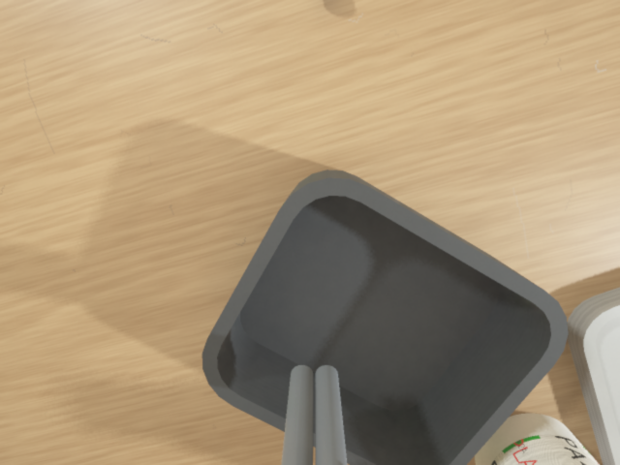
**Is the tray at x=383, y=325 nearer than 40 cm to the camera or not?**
yes

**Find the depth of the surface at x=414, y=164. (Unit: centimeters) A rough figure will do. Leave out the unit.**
16

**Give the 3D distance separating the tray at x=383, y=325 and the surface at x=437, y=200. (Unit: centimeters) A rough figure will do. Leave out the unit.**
7

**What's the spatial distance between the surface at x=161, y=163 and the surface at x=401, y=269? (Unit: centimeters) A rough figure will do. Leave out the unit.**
13

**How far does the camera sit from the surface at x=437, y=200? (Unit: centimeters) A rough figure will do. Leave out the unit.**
17

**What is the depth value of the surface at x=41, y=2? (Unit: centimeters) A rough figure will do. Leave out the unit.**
15

